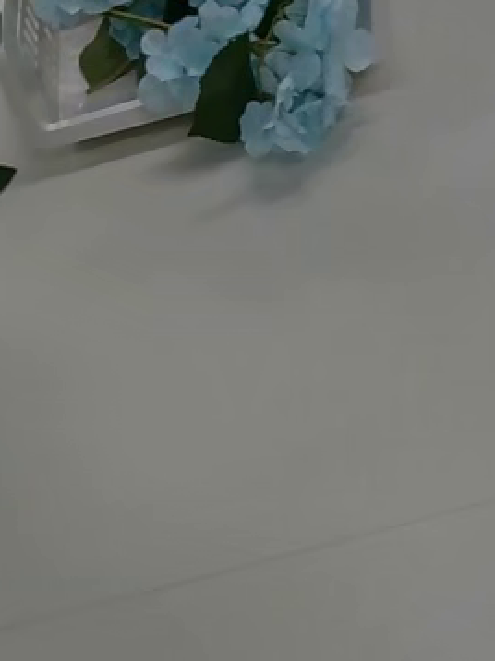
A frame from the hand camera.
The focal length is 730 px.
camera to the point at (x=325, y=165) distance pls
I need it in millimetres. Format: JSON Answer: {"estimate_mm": 655}
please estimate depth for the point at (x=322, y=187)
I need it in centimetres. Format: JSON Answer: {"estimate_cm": 64.0}
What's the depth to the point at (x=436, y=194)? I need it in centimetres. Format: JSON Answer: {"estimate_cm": 60.7}
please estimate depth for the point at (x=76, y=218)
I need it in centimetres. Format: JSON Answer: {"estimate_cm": 67.6}
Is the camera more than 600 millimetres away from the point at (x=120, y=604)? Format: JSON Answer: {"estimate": false}
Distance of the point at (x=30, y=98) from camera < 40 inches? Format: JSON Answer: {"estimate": true}
